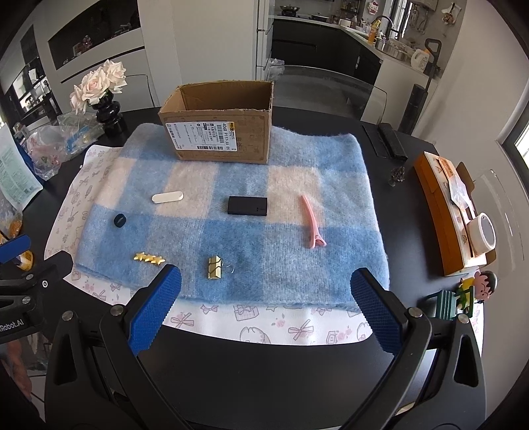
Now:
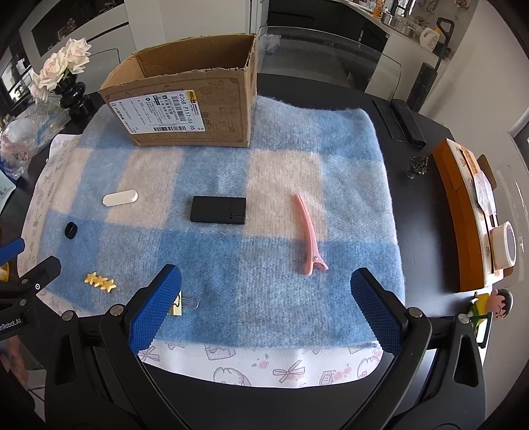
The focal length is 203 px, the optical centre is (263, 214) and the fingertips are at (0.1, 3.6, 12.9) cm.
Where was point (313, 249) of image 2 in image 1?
[315, 232]
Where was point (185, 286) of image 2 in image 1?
[224, 258]
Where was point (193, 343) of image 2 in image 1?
[226, 304]
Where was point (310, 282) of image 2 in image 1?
[314, 254]
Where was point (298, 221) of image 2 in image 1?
[304, 213]
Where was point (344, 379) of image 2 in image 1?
[346, 340]
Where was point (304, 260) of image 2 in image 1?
[309, 239]
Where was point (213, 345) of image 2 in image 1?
[242, 304]
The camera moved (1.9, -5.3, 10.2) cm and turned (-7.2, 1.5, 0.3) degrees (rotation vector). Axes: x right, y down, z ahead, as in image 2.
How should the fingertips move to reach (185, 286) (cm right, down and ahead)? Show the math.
Same point in image 1: (224, 258)
Lens distortion: too large to triangulate
Depth ≈ 20.3 cm
Right of the camera ≈ -8.6 cm
Down from the camera ≈ 8.0 cm
Offset = (right, down, depth) - fingertips = (-8.6, 8.0, 20.3) - (0.1, 3.6, 12.9) = (-8.7, 4.4, 7.4) cm
If I closed now, would that point be between the fingertips? no
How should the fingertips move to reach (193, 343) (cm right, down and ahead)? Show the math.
Same point in image 1: (226, 304)
Lens distortion: too large to triangulate
Depth ≈ 17.1 cm
Right of the camera ≈ -7.3 cm
Down from the camera ≈ 13.5 cm
Offset = (right, down, depth) - fingertips = (-7.3, 13.5, 17.1) - (0.1, 3.6, 12.9) = (-7.4, 9.9, 4.2) cm
If I closed now, would that point be between the fingertips? no
